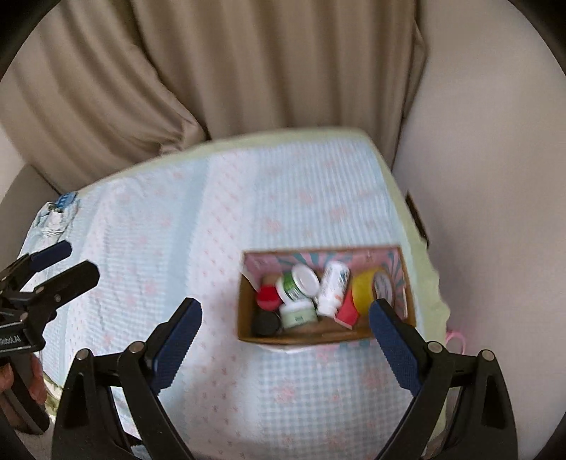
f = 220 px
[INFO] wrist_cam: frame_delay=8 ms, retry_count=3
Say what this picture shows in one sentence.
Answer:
It shows an open container of small colourful items on a cloth-covered table, seen from above with black gripper parts in the foreground.
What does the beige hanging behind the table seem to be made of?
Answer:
Fabric
How far is the white bottle at column 332, row 288 located from the green-labelled jar at column 295, row 282?
Answer:
Approximately 7.3 centimeters
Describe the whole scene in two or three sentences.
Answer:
A table covered with a pale patterned cloth stands in front of a beige curtain. On it is an open rectangular container holding a mix of white, green, red, yellow and black items. Black gripper parts show along the bottom and left edges of the view.
Depth to the black lid at column 265, row 323, please.
Answer:
Approximately 39.5 centimeters
I'd like to know which is nearer the camera: the checked quilt at column 177, row 248 or the point at column 267, row 297.
Answer:
The point at column 267, row 297
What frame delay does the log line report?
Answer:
8 ms
